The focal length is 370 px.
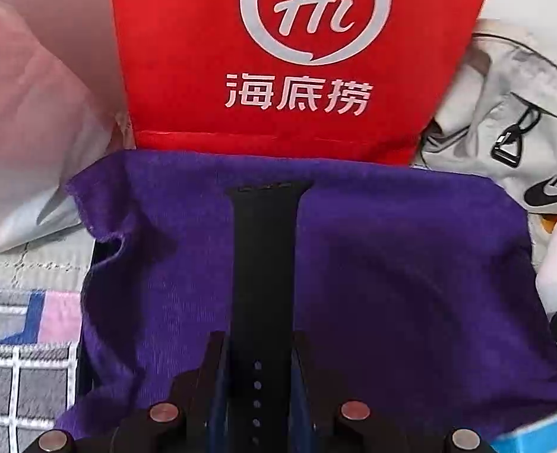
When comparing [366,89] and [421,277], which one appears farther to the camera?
[421,277]

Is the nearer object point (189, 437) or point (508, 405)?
point (189, 437)

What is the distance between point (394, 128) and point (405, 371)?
0.174m

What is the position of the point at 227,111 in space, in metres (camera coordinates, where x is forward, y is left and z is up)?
(0.233, 0.033, 0.077)

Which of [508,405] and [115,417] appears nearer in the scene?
[115,417]

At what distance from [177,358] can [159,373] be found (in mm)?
14

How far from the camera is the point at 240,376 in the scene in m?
0.105

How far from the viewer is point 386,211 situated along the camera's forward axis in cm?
28.9

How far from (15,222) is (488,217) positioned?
0.369m

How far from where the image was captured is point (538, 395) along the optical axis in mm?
192

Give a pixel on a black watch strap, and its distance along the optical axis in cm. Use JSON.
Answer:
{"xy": [266, 265], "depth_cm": 11.6}

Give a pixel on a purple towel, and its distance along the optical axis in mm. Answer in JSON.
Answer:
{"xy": [382, 289], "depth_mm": 251}

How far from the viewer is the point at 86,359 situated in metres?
0.165

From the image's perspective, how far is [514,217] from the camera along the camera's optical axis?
0.904 feet

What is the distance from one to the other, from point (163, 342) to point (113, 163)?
0.409 feet

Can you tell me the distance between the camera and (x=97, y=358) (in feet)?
0.542

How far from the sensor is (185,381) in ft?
0.298

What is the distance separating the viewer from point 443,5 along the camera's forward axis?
0.178 m

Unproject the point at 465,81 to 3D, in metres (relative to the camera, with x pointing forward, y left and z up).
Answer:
(0.273, -0.165, 0.129)
